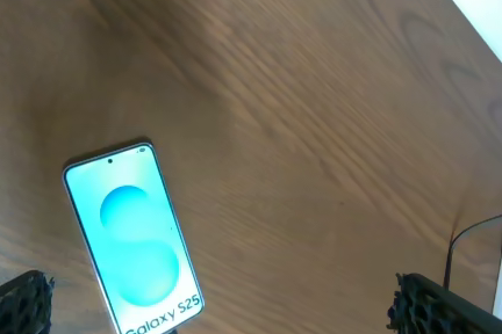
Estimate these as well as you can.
the phone seen at (114, 182) - width: 6.8 centimeters
the phone seen at (114, 182) len: 14.8 centimeters
lens-to-phone seen at (114, 182) distance: 27.8 centimeters
